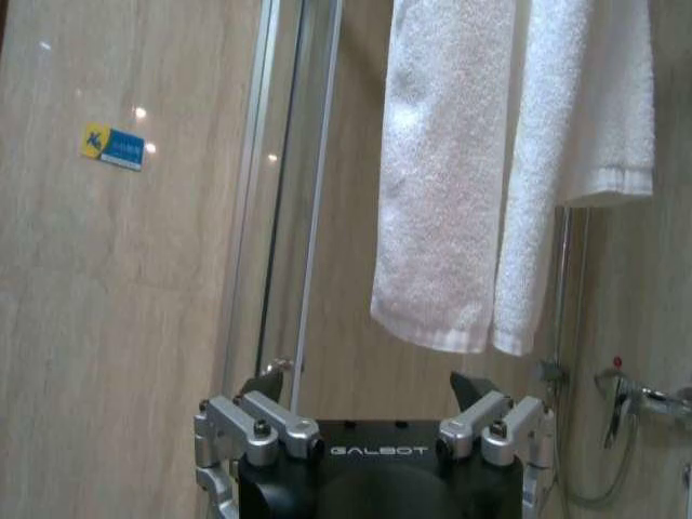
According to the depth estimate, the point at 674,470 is 73 cm from the camera.
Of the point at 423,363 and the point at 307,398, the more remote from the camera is the point at 423,363.
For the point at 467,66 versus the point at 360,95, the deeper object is the point at 360,95.
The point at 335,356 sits 108 cm from the camera.
